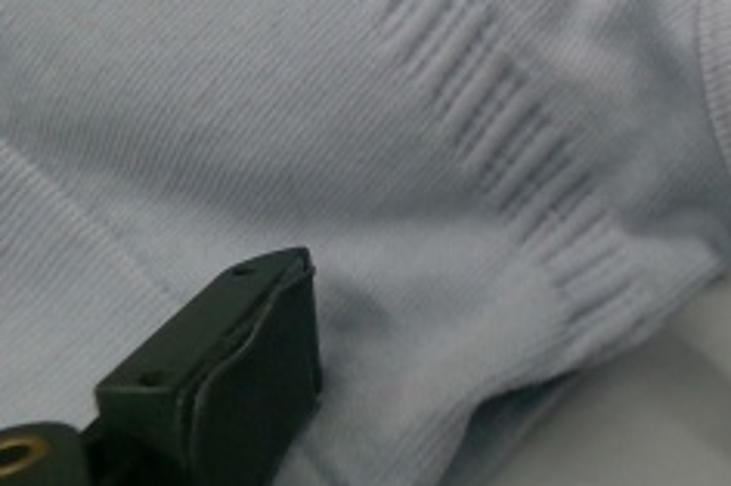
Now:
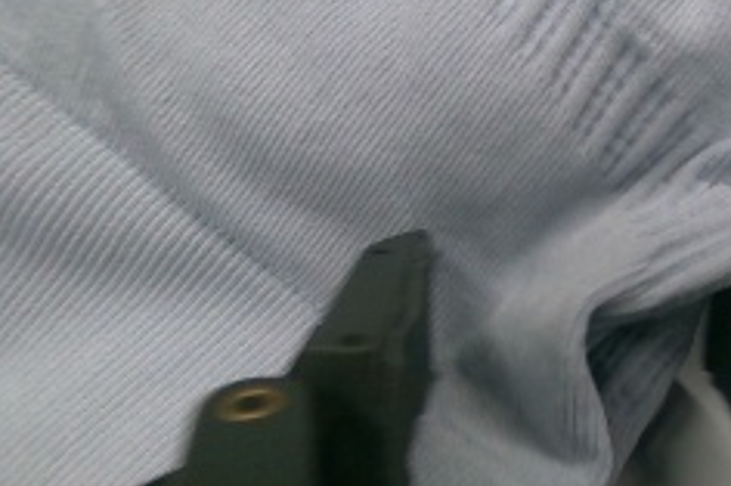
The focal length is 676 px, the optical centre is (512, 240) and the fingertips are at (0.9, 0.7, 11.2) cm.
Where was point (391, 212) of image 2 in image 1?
[276, 212]
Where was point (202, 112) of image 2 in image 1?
[92, 113]
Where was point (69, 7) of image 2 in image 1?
out of view
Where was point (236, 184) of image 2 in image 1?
[126, 181]
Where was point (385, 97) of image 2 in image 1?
[268, 104]
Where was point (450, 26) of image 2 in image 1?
[335, 38]
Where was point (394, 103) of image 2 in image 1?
[277, 111]
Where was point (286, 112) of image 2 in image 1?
[171, 115]
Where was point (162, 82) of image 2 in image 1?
[53, 82]
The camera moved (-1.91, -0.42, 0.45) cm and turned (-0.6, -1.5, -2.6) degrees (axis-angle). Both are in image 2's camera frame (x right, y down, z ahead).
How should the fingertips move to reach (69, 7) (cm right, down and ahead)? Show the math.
Match in image 1: out of view, so can't triangulate
Depth ≈ 13.2 cm
Right of the camera ≈ -8.8 cm
Down from the camera ≈ -4.6 cm
Offset = (right, down, depth) - fingertips = (-8.8, -4.6, 13.2) - (0.9, 0.7, 11.2) = (-9.7, -5.3, 2.0) cm
If I closed now, would that point be between the fingertips? no
